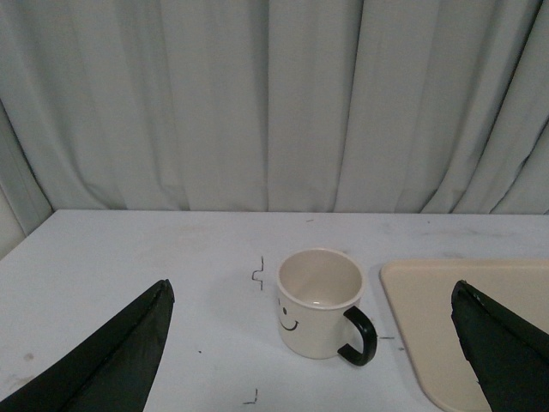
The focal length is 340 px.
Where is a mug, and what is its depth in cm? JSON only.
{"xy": [321, 282], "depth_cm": 41.5}
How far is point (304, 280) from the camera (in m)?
0.41
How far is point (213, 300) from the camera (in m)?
0.44
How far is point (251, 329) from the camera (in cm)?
40.4
